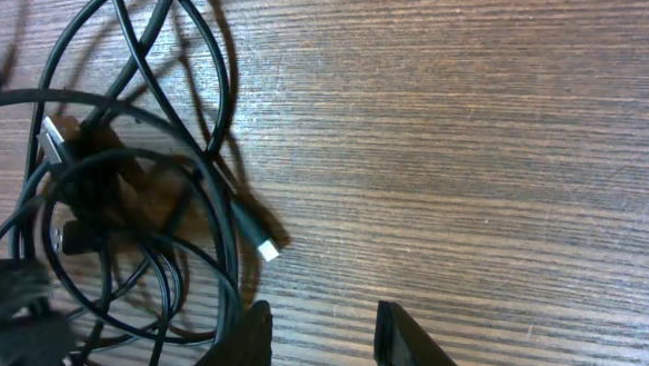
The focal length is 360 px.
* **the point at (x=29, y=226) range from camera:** 7.0 in.
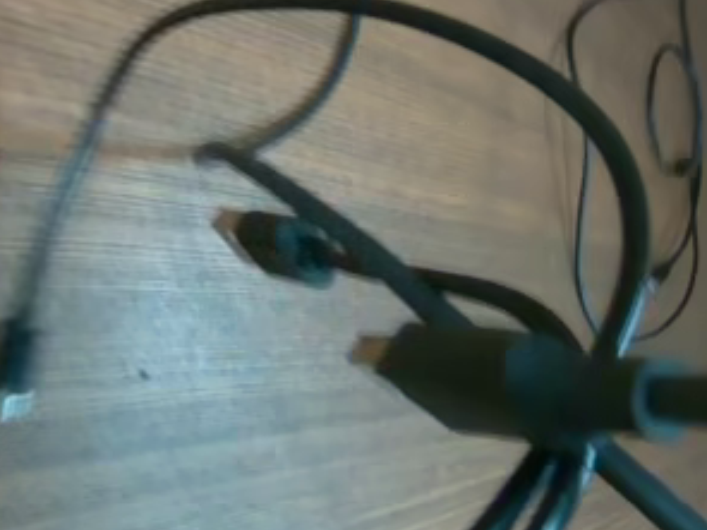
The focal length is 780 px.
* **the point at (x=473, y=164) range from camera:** 14.0 in.
